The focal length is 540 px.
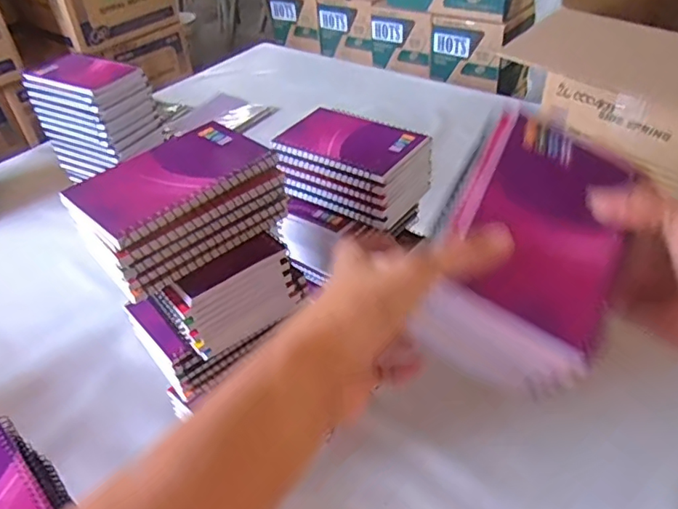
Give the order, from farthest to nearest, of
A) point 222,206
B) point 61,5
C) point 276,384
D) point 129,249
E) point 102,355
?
1. point 61,5
2. point 102,355
3. point 222,206
4. point 129,249
5. point 276,384

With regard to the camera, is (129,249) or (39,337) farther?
(39,337)

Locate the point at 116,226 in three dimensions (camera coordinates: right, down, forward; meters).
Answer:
(-0.137, -0.017, 0.331)

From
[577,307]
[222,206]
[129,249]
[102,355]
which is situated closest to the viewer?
[577,307]

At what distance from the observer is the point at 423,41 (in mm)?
1772

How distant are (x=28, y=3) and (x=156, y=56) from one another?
37.8 centimetres

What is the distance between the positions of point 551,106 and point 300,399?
70.7 centimetres

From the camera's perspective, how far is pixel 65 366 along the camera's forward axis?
661 millimetres

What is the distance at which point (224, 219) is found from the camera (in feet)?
1.219

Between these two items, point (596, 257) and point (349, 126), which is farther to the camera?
point (349, 126)

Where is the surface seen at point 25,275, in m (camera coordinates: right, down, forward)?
(-0.465, 0.032, 0.796)

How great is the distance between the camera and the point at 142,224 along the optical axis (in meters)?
0.333

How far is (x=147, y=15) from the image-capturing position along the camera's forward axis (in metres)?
1.701

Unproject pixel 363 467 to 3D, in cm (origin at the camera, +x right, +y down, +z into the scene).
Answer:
(2.5, 21.6, 54.6)

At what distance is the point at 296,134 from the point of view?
515 millimetres

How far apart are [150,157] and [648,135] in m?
0.632

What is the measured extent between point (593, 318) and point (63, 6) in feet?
5.559

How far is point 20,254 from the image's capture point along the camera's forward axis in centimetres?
83.2

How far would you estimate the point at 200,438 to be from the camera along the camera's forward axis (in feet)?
0.619

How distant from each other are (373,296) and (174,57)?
182.9 centimetres

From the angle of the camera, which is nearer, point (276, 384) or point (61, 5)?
point (276, 384)

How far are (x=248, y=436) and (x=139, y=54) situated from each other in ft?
5.930

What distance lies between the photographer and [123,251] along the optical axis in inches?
13.09
